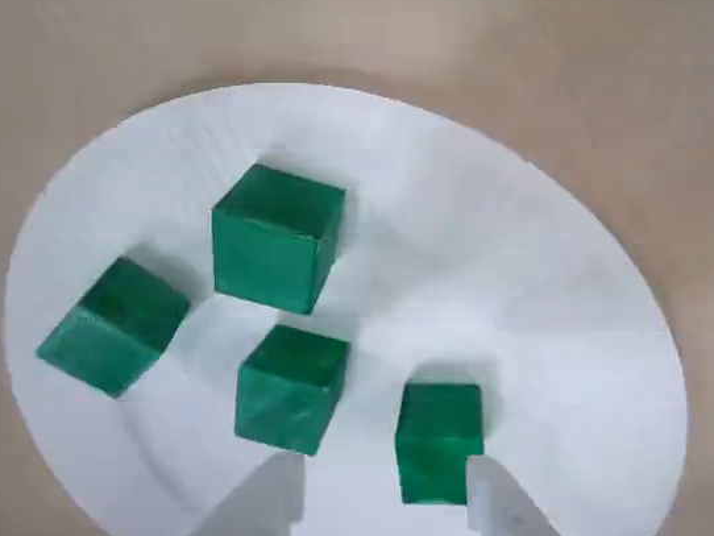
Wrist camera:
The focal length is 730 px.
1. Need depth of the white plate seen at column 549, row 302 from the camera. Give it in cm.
It's 13.6 centimetres away.
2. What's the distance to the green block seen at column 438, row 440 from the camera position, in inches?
Depth: 5.3 inches.
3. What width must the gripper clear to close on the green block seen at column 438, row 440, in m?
It measures about 0.017 metres.
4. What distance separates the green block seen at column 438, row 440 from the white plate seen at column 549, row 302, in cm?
~3.4 centimetres
